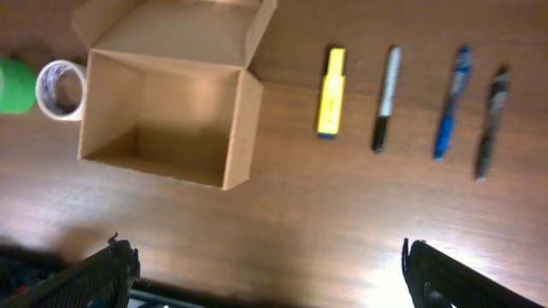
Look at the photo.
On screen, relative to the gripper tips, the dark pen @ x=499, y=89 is higher.
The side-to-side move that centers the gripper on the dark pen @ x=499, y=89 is 0.275 metres to the right.
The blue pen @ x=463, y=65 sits 0.370 metres from the gripper's fingertips.
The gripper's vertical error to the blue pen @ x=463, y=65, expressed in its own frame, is 0.029 metres up.
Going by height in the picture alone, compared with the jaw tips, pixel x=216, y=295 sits lower.
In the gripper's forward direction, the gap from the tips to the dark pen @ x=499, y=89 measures 0.266 metres.
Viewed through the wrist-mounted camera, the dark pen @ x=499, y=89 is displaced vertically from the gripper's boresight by 0.003 metres up.
